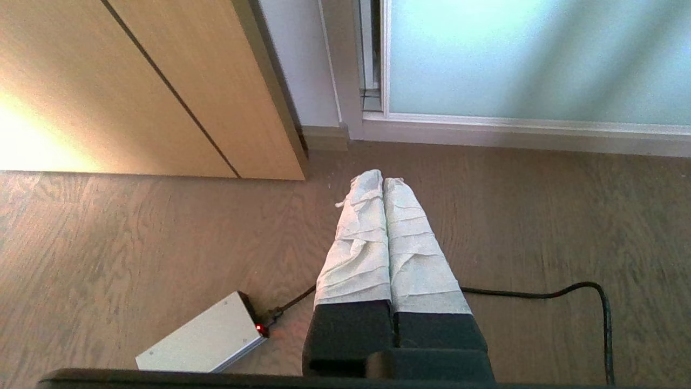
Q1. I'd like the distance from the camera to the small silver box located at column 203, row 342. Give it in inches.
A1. 24.6 inches

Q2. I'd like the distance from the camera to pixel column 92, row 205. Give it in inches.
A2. 32.0 inches

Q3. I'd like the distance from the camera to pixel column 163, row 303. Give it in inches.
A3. 27.6 inches

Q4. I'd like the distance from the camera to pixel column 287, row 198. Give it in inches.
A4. 30.8 inches

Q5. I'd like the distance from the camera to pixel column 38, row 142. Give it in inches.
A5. 28.7 inches

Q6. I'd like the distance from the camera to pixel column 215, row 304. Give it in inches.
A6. 25.8 inches

